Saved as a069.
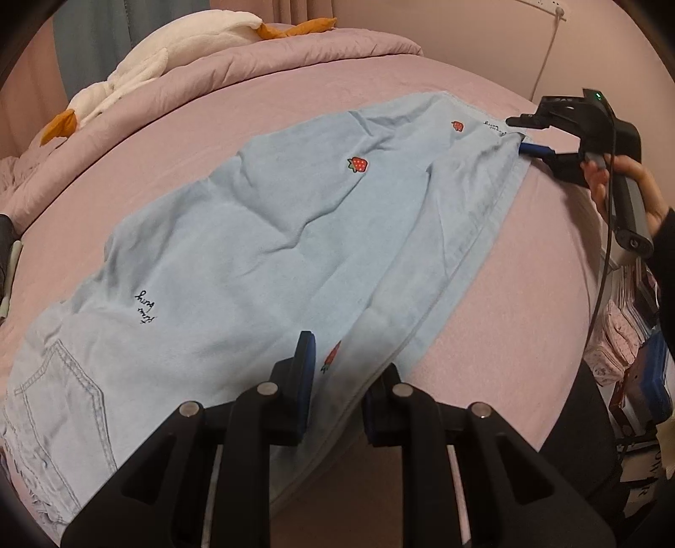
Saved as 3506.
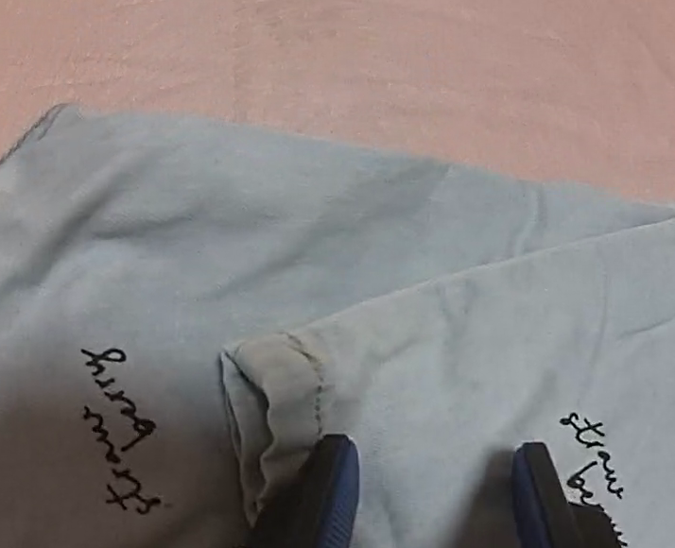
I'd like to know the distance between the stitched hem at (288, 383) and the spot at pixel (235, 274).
approx. 2.9 centimeters

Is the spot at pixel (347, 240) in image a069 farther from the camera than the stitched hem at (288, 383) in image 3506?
yes

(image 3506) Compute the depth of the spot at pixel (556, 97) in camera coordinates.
approx. 20.0 centimeters

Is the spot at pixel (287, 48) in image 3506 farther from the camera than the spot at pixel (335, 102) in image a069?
no

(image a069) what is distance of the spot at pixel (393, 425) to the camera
approx. 6.7 centimeters

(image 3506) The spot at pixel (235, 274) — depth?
approx. 12.8 centimeters

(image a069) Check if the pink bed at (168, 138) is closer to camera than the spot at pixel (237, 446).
no

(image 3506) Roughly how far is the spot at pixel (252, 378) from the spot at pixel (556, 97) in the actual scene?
approx. 15.7 centimeters

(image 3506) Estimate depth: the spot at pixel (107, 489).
approx. 10.0 centimeters

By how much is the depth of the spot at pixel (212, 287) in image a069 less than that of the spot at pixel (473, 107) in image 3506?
4.7 centimeters

